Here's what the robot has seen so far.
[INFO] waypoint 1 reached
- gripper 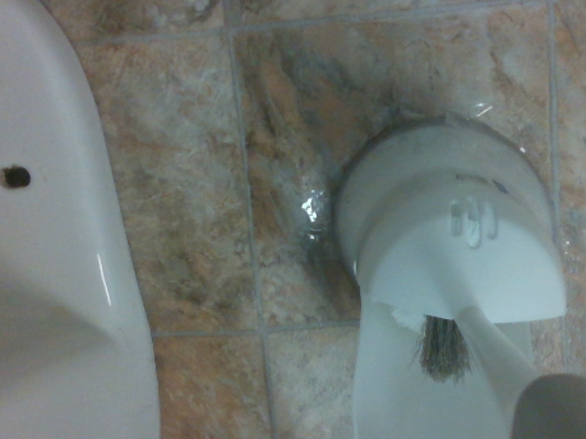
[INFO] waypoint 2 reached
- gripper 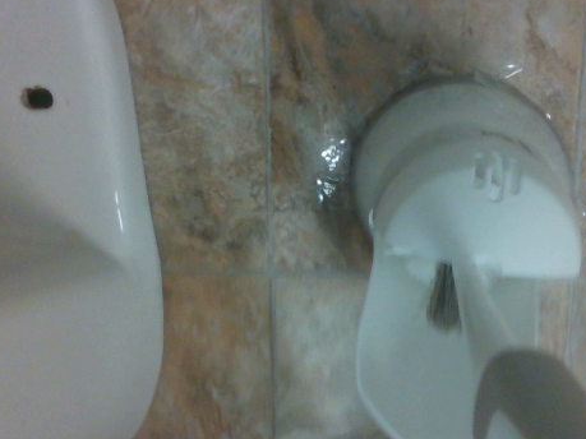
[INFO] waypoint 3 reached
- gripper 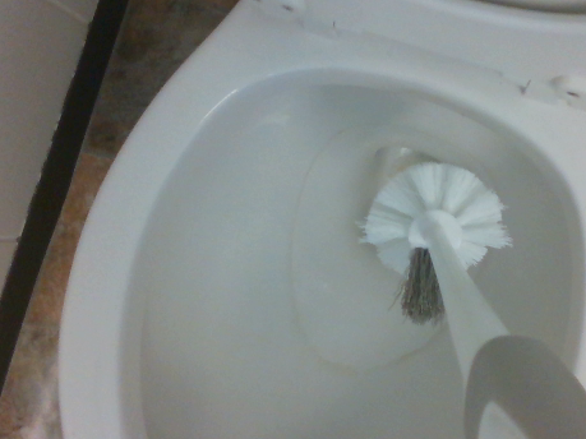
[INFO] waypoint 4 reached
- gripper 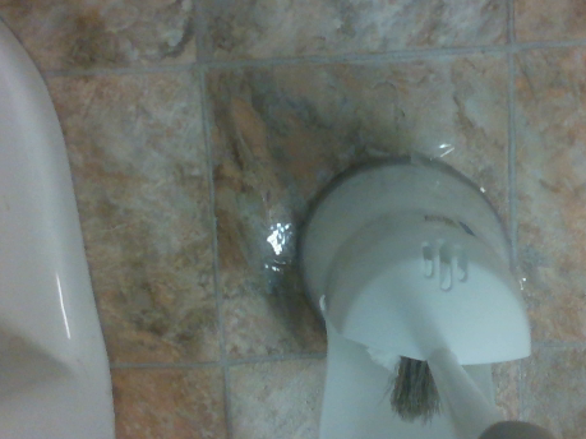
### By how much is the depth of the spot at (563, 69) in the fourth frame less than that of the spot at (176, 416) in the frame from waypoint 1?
79 millimetres

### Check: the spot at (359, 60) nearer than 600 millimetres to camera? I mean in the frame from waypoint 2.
yes

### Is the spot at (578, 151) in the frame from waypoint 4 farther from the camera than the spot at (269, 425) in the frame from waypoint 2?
no

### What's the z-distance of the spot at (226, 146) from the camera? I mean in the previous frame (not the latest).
529 millimetres

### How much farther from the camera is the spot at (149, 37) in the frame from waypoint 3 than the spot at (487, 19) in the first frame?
403 millimetres

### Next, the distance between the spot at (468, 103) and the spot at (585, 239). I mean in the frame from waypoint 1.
113 millimetres

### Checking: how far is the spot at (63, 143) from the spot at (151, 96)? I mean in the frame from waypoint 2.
60 millimetres

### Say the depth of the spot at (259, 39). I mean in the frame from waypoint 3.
477 millimetres

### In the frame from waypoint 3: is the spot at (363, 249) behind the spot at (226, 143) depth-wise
yes

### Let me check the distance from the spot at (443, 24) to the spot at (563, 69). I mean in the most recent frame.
75 millimetres

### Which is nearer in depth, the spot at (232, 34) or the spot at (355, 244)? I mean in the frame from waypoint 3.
the spot at (232, 34)

